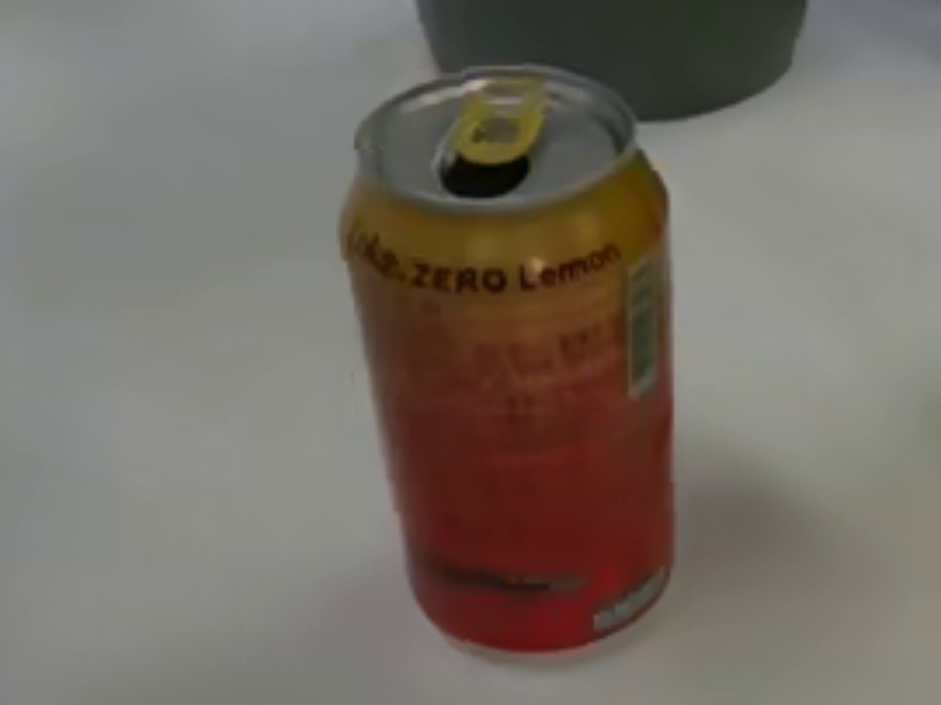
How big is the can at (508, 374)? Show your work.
True span ≈ 12.9 cm
Opposite edges: (499, 71), (517, 651)
Span in pixels = √((517 − 499)² + (651 − 71)²) = 580 px
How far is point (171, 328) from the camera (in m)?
0.44
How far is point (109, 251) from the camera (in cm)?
47.5
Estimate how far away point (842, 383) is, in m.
0.41
